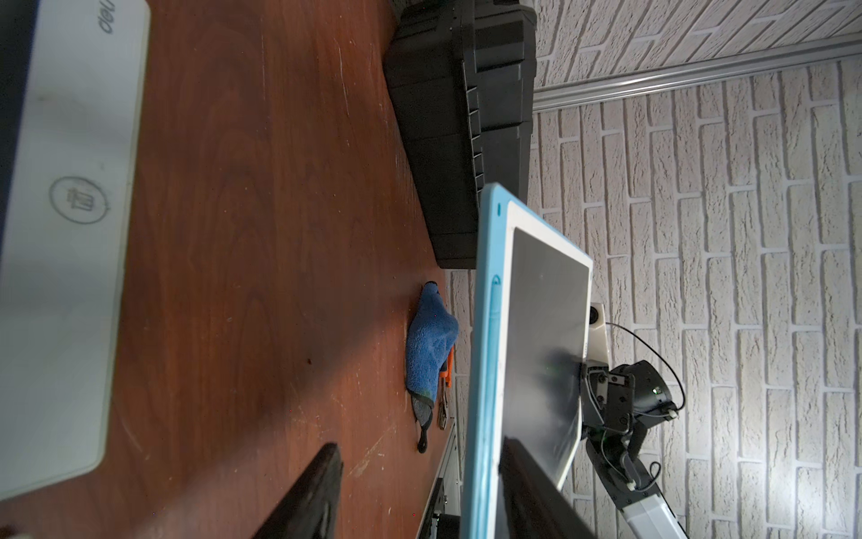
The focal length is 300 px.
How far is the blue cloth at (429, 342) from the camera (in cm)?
41.0
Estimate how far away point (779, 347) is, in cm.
61.3
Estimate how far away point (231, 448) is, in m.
0.14
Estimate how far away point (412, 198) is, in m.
0.46
